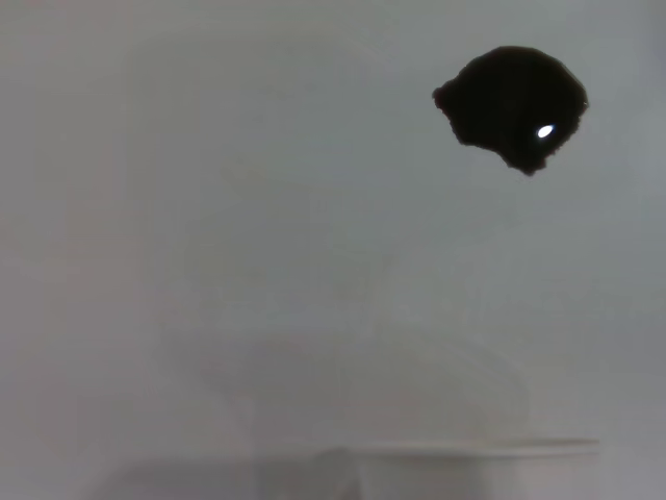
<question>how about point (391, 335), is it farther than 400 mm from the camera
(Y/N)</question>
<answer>N</answer>
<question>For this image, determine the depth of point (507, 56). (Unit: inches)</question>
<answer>Estimated at 12.0 in.</answer>
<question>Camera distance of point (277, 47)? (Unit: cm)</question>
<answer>About 32.0 cm.</answer>
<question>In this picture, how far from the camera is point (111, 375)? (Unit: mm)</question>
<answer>I'd say 269 mm.</answer>
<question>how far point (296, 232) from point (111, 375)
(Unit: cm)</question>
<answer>About 9.9 cm apart.</answer>
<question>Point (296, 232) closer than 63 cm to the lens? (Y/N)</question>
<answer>Y</answer>
